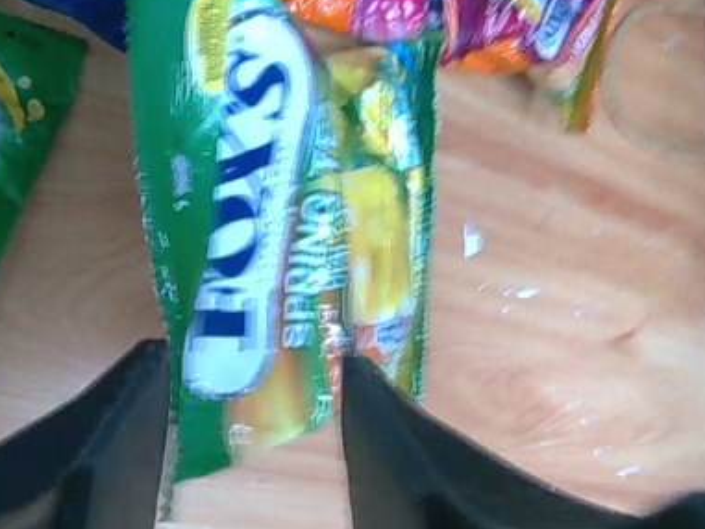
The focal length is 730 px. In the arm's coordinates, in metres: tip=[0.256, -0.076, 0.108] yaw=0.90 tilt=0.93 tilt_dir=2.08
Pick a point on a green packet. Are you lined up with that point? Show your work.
Green packet: at (237, 161)
Spot straight below the gripper: (239, 360)
Offset right in the image ≈ 0.001 m
Offset up in the image ≈ 0.043 m
Image right, in the arm's axes = (cos(yaw), sin(yaw)) = (cos(0.90), sin(0.90)) = (0.622, 0.783)
Image up, in the arm's axes = (-sin(yaw), cos(yaw)) = (-0.783, 0.622)
Move = offset right × image right + offset up × image up = 0.001 × (0.622, 0.783) + 0.043 × (-0.783, 0.622) = (-0.033, 0.028) m
Target = tip + move = (0.256, -0.076) + (-0.033, 0.028) = (0.223, -0.048) m
Length of the move = √((-0.033)² + 0.028²) = 0.043 m
Lined up (within 0.02 m)? 0.043 ≥ 0.02, so no
